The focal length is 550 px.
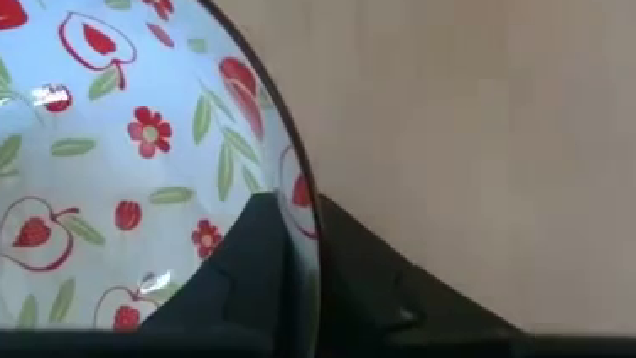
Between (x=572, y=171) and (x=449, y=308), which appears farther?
(x=572, y=171)

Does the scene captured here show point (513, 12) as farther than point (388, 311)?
Yes

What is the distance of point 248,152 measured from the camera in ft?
0.406

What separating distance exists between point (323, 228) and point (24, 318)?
9.5 centimetres

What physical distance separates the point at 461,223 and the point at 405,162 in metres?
0.020

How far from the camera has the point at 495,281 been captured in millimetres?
141

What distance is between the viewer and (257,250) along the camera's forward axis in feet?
0.265

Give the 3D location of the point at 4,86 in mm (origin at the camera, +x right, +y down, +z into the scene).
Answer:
(-82, -24, 134)

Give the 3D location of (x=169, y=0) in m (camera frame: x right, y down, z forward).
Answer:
(-0.030, -0.036, 0.107)

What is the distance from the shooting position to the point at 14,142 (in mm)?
139

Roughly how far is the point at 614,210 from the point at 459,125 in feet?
0.129

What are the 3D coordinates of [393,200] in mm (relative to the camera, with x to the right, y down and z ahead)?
(19, 5, 146)

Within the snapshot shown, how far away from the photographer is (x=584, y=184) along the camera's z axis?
0.143m

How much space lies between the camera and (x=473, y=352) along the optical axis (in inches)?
1.86

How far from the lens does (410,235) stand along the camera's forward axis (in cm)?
14.4

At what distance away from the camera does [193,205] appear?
136mm

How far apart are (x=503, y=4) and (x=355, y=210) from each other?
6.6 cm

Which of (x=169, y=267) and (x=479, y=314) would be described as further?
(x=169, y=267)

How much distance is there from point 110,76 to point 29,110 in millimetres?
27

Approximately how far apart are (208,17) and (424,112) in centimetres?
6.9

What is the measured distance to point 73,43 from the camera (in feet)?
0.417
